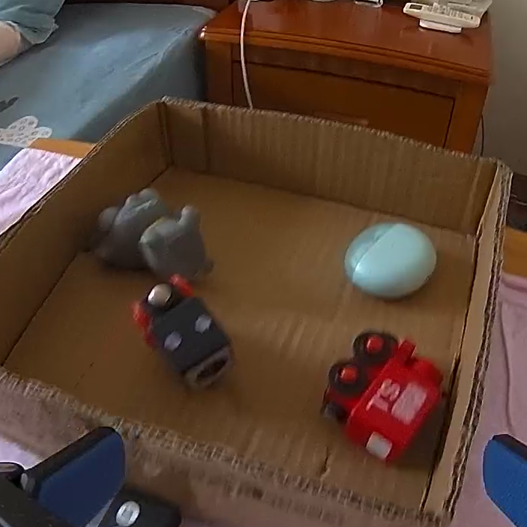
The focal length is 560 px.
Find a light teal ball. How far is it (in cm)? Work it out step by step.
Pixel: (393, 257)
Opposite edges: (345, 260), (435, 260)
Span in the image = 435 - 345 = 90 px
Real span: about 5.4 cm
Distance from the camera = focal length * real span / span in the image = 560 * 5.4 / 90 = 33.6 cm
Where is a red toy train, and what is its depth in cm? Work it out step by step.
Pixel: (384, 393)
Opposite edges: (350, 438), (413, 343)
Span in the image = sqrt((413 - 350)^2 + (438 - 343)^2) = 114 px
Real span: about 5.4 cm
Distance from the camera = focal length * real span / span in the image = 560 * 5.4 / 114 = 26.5 cm
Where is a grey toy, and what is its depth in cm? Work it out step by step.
Pixel: (172, 244)
Opposite edges: (141, 255), (202, 239)
Span in the image = sqrt((202 - 141)^2 + (255 - 239)^2) = 63 px
Real span: about 3.6 cm
Distance from the camera = focal length * real span / span in the image = 560 * 3.6 / 63 = 32.0 cm
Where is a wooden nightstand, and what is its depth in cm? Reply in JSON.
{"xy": [339, 61], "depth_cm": 81.7}
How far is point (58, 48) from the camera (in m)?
0.82
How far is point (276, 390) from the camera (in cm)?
28.2
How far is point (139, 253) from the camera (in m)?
0.31
